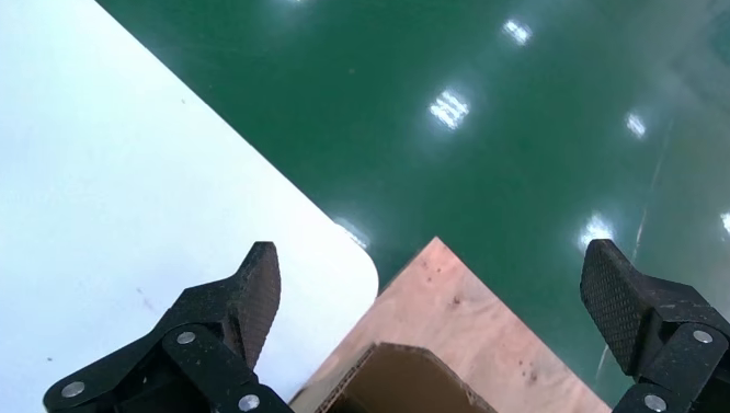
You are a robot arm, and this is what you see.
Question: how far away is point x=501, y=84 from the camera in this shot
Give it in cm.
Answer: roughly 73 centimetres

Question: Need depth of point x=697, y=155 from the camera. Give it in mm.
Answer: roughly 799 millimetres

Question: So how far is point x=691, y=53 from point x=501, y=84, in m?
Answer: roughly 0.50 metres

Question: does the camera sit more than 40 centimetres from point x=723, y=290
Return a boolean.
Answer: true

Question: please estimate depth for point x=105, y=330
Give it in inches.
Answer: roughly 17 inches

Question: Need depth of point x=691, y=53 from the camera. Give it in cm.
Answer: roughly 92 centimetres

